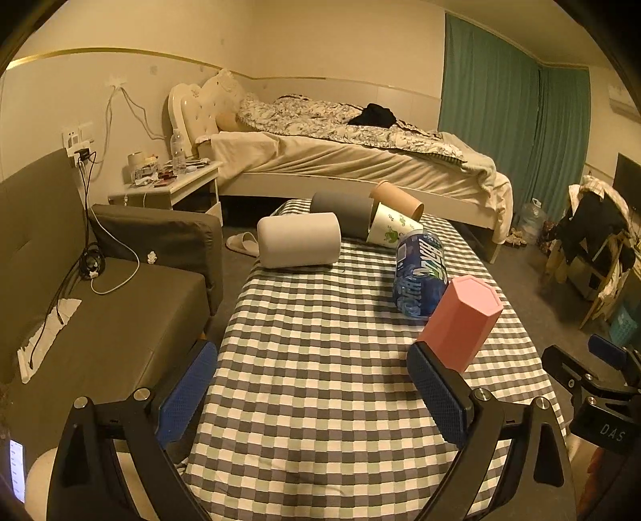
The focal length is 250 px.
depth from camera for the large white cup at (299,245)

I'd say 30.0 cm.

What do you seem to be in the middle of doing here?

Handling cup-like containers

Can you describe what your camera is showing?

Black grippers reach over a cloth-covered table holding several cup-like containers lying on their sides and a blue-labelled bottle, with a sofa and a bed in the room around it.

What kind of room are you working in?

A bedroom with a sofa

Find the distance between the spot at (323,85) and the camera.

Close to 207.1 cm.

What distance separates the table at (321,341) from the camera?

Approximately 24.0 cm.

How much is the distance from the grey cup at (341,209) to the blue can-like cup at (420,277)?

They're about 19.3 cm apart.

